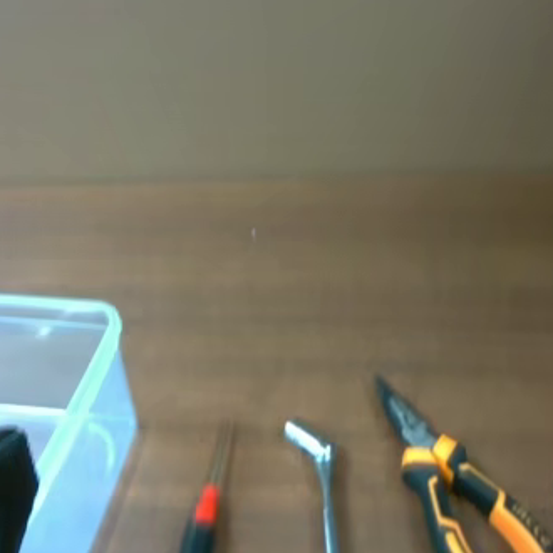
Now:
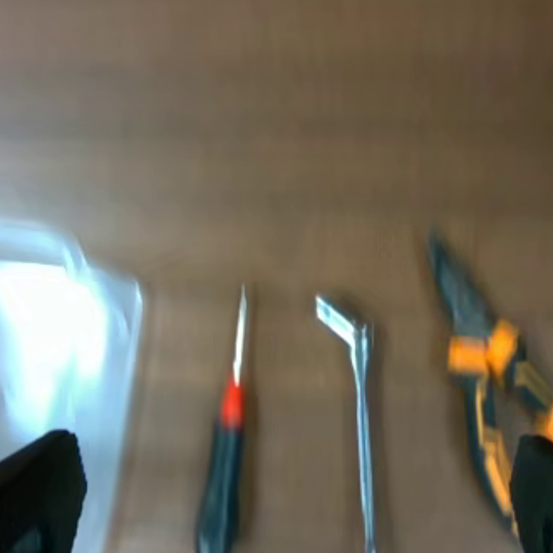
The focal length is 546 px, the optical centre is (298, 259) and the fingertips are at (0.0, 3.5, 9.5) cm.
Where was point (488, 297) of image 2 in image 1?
[430, 422]
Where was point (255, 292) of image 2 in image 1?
[234, 426]
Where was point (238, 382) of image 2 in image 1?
[214, 488]
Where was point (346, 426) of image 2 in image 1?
[313, 533]
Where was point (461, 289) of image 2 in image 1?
[405, 408]
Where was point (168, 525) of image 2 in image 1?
out of view
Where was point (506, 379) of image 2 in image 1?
[454, 478]
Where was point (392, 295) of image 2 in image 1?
[351, 429]
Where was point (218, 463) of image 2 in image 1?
out of view
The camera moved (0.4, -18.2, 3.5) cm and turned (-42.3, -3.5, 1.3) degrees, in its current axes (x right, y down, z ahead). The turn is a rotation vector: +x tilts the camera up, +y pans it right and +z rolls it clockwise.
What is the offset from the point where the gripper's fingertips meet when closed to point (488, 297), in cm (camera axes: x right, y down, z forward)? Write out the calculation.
Same point in image 1: (430, 422)
Lens distortion: small
Corrected for the turn = (430, 422) rotated by (42.3, 3.5, -1.3) degrees = (476, -8)
Disparity in y = -8 - 297 = -305 px
Pixels from centre = -8 - 259 = -267 px
Depth = (focal length * move down - pixels from centre * move ahead) / disparity = (546 * (-18.2) - (-267) * 3.5) / (-305) = (-9937.2 - (-934.5)) / (-305) = -9002.7 / (-305) = 29.5 cm
Right of the camera = (x - centre x) * depth / focal length = (488 - 298) * 29.5 / 546 = 10.3 cm
Down from the camera = (y - centre y) * depth / focal length = (297 - 259) * 29.5 / 546 = 2.1 cm
From the fingertips = (right, down, depth) - fingertips = (10.3, 2.1, 29.5) - (0.0, 3.5, 9.5) = (10.3, -1.4, 20.0) cm
If I closed now, would that point be between the fingertips? no
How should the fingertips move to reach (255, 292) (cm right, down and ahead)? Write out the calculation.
Same point in image 1: (234, 426)
Lens distortion: small
Corrected for the turn = (234, 426) rotated by (42.3, 3.5, -1.3) degrees = (266, 2)
Disparity in y = 2 - 292 = -290 px
Pixels from centre = 2 - 259 = -257 px
Depth = (focal length * move down - pixels from centre * move ahead) / disparity = (546 * (-18.2) - (-257) * 3.5) / (-290) = (-9937.2 - (-899.5)) / (-290) = -9037.7 / (-290) = 31.2 cm
Right of the camera = (x - centre x) * depth / focal length = (255 - 298) * 31.2 / 546 = -2.5 cm
Down from the camera = (y - centre y) * depth / focal length = (292 - 259) * 31.2 / 546 = 1.9 cm
From the fingertips = (right, down, depth) - fingertips = (-2.5, 1.9, 31.2) - (0.0, 3.5, 9.5) = (-2.5, -1.6, 21.7) cm
If I closed now, would that point be between the fingertips? no
